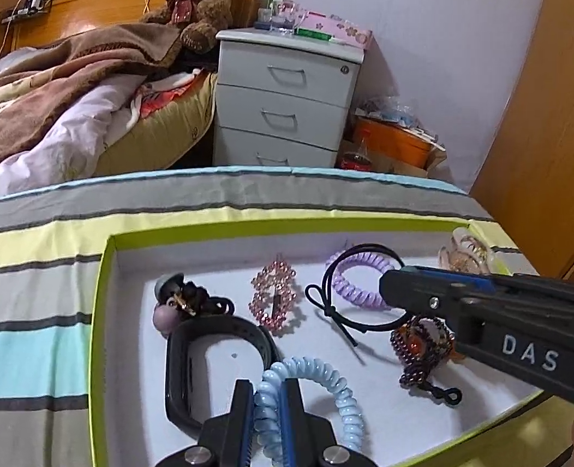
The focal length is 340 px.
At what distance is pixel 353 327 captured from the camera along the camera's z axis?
18.4 cm

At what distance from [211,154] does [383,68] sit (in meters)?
0.76

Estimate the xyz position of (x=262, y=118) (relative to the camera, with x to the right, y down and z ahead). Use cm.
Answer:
(-6.9, -34.6, 96.4)

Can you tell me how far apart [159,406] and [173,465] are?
0.08 m

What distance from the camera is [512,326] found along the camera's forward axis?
8.2 centimetres

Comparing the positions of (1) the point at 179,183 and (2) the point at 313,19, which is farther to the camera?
(2) the point at 313,19

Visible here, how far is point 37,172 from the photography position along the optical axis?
39.7cm

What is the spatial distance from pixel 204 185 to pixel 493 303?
0.24 m

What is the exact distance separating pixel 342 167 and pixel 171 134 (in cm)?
56.4

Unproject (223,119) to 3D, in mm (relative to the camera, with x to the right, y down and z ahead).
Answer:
(-185, -358, 985)

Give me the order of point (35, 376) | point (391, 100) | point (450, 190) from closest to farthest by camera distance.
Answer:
1. point (35, 376)
2. point (450, 190)
3. point (391, 100)

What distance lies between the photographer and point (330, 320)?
193 mm

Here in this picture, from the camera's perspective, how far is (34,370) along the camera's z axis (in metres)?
0.13

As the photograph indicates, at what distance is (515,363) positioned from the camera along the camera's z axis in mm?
77

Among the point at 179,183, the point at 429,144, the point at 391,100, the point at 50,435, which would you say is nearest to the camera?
the point at 50,435

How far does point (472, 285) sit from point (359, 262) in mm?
111

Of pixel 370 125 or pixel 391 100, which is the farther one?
pixel 391 100

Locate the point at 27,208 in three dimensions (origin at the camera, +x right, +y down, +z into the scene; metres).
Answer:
(-0.227, -0.035, 0.234)

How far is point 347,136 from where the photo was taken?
117.1cm

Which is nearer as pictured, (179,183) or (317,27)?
(179,183)

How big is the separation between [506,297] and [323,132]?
911 mm

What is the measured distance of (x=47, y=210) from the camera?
0.23m

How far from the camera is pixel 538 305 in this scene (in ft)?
0.29
